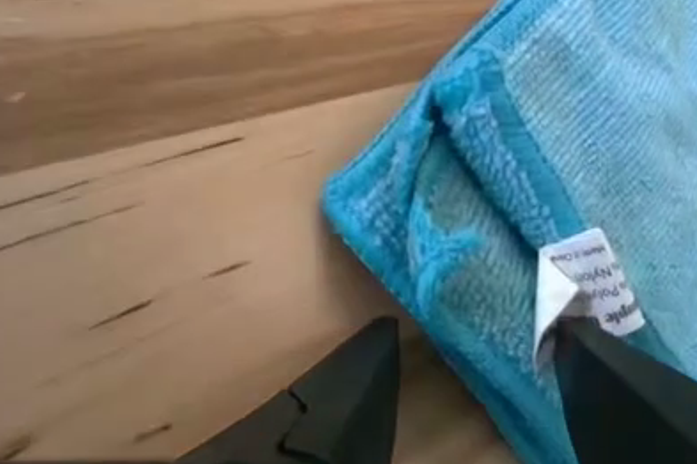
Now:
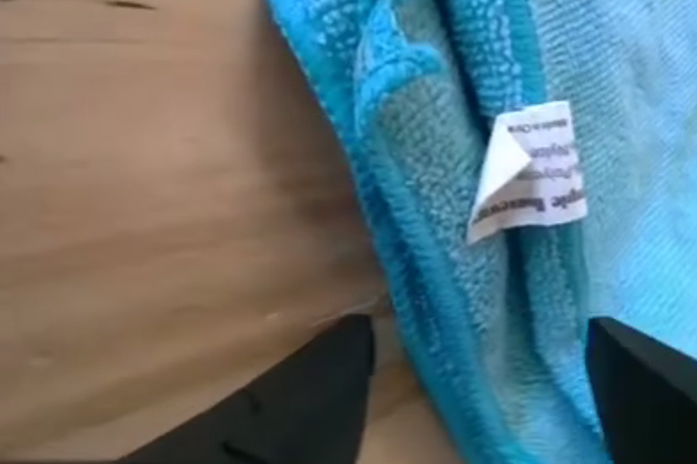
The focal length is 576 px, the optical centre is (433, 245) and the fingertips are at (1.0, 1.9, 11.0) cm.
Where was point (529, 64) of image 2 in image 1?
[555, 204]
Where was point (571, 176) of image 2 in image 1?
[619, 294]
